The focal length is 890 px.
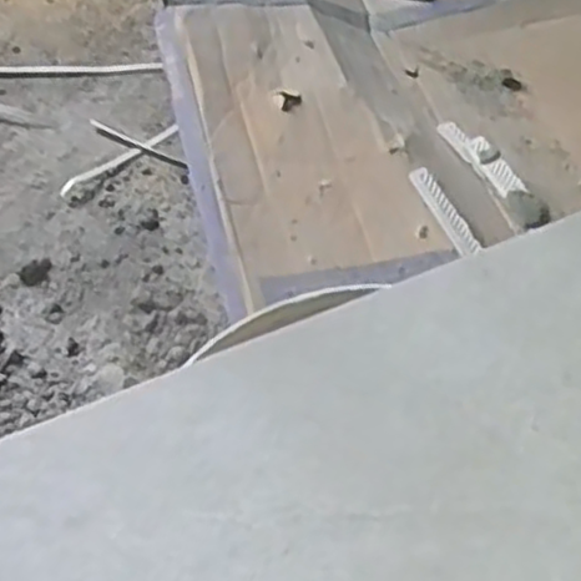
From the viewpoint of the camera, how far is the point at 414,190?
96.1 cm

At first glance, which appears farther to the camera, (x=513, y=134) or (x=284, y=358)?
(x=513, y=134)

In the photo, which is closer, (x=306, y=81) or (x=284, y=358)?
(x=284, y=358)

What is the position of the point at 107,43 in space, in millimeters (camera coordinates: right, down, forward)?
(-241, -327, 1157)

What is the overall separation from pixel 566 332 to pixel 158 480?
0.240 metres

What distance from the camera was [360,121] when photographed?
1.013 m

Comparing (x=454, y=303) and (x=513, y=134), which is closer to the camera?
(x=454, y=303)

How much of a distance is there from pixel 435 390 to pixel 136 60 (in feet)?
2.603

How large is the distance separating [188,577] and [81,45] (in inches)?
34.30

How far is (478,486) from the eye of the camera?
468 mm

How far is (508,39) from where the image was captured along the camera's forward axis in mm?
1178

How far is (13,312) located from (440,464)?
60.1 cm

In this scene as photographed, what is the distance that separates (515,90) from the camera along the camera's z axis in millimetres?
1135

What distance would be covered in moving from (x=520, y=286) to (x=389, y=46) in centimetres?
69.6

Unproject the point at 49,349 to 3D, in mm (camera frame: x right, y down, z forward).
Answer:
(-248, 60, 921)

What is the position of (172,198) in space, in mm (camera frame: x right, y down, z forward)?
(-138, -108, 1036)

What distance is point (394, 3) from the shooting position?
119.3 cm

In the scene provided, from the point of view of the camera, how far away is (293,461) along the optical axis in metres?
0.472

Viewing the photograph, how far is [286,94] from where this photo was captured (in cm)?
100.6

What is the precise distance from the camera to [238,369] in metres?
0.503

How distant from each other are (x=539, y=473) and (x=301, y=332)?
0.147 meters
